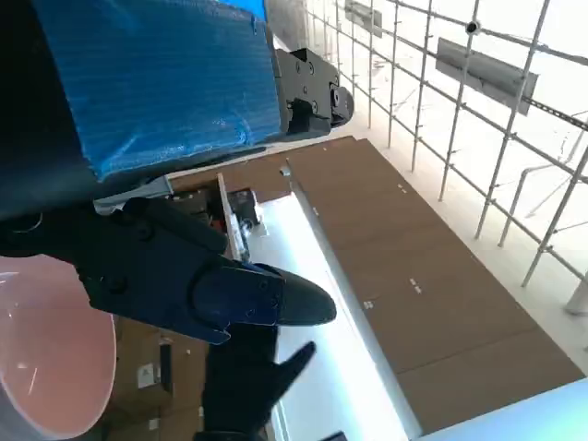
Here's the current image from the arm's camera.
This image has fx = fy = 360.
Q: What's the z-distance of pixel <546, 382> from the camera?
A. 7.97 m B. 17.41 m C. 3.65 m D. 1.67 m
A: D.
Q: Tell me how far into the scene pixel <300, 214> sits, measured from the camera.
A. 3.04 m B. 2.12 m
A: A.
Q: So how far is pixel <491, 195> from pixel <541, 408>?
A. 0.38 m B. 3.71 m C. 1.73 m D. 0.81 m
A: C.
Q: At what distance from the camera does pixel <541, 408> appear?
A. 0.96 m B. 0.39 m C. 1.50 m D. 0.61 m
A: C.
Q: What's the z-distance of pixel <422, 387> from the camera?
A. 0.86 m B. 1.72 m C. 3.46 m D. 6.97 m
A: B.
Q: If I'm looking through this camera, how far away is pixel <520, 218>?
A. 1.27 m B. 0.60 m C. 2.66 m D. 0.29 m
A: C.
